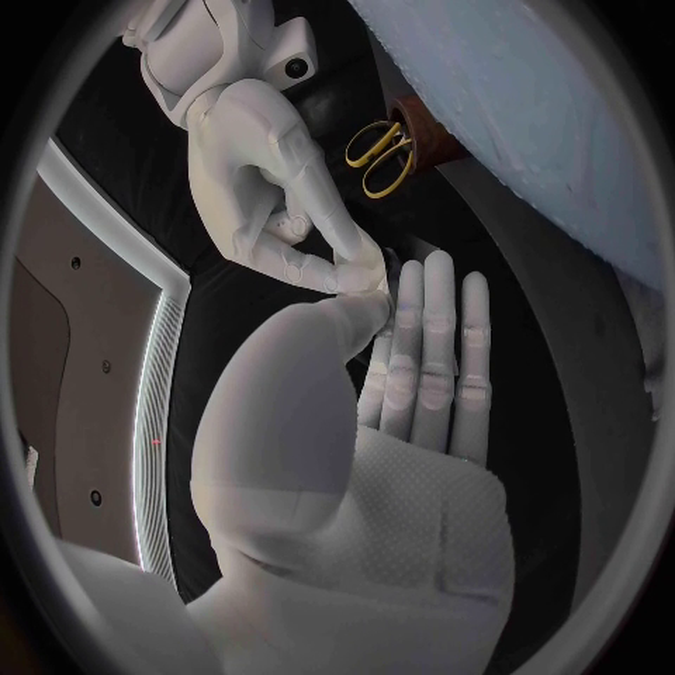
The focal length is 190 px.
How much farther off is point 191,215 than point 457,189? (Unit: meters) About 0.649 m.
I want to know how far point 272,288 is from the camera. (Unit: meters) About 0.825 m.
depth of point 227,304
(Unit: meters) About 0.939 m.
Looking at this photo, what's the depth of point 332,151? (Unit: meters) About 0.884 m.
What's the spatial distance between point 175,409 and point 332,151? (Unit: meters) About 1.573 m.
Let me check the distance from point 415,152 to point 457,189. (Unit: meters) About 0.158 m.
